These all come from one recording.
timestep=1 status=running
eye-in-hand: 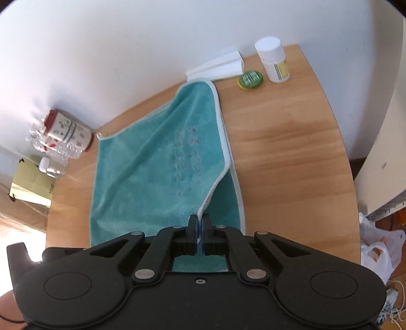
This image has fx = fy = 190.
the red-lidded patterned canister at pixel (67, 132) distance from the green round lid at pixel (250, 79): 52.5 centimeters
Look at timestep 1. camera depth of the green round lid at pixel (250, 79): 27.7 centimeters
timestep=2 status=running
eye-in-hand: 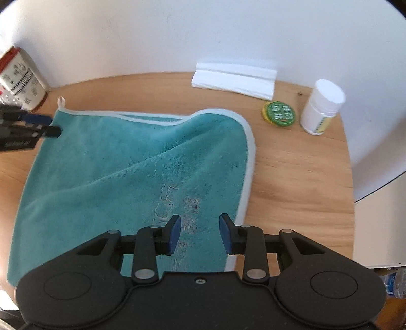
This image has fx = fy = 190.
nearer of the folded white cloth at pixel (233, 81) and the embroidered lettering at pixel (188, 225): the embroidered lettering
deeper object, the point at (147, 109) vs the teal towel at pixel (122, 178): the point at (147, 109)
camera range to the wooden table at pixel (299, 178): 19.2 centimeters
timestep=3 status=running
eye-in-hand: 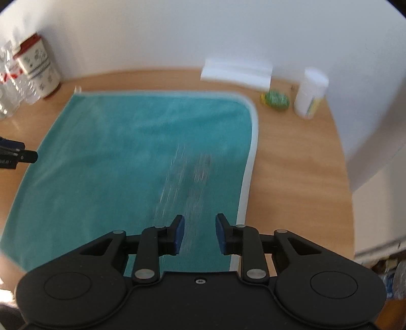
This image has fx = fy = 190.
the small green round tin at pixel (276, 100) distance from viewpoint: 27.5 centimeters
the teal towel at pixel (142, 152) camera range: 23.8 centimeters
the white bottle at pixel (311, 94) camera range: 23.1 centimeters
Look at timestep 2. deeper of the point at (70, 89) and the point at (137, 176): the point at (70, 89)
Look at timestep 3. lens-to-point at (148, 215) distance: 19.8 centimeters
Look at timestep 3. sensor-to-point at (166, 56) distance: 32.3 centimeters
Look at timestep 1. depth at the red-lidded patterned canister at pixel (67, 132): 45.1 centimeters
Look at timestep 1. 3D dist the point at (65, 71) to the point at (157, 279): 50.3 centimeters
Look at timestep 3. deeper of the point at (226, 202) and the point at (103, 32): the point at (103, 32)
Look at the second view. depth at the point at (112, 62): 26.6 centimeters
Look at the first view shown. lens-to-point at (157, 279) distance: 5.3 centimeters
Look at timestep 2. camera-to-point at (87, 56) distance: 24.5 centimeters
